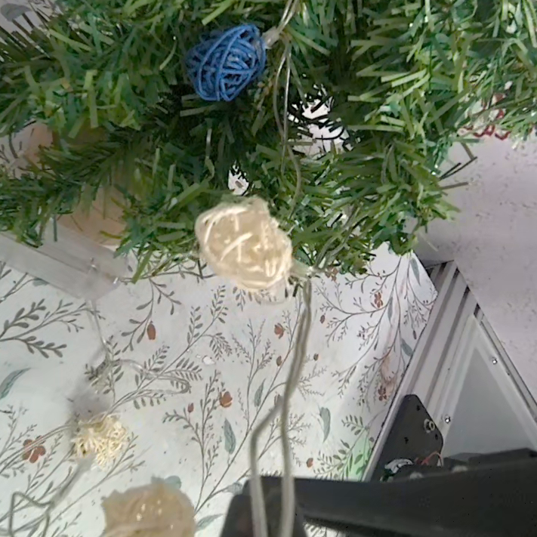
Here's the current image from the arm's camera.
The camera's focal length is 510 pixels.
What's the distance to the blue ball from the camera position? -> Roughly 0.18 meters.
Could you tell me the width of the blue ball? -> 0.03 meters wide.
